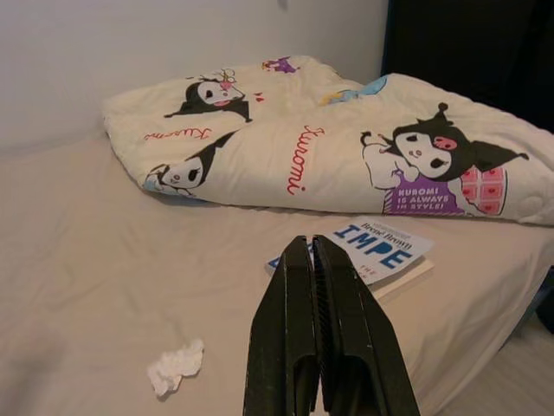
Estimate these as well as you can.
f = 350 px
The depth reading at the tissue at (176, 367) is 15.7 inches.
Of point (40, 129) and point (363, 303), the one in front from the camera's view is point (363, 303).
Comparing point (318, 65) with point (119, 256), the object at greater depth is point (318, 65).
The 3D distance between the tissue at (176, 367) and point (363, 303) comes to 15.1 inches.
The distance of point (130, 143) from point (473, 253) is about 28.4 inches.
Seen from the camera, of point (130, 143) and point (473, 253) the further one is point (130, 143).
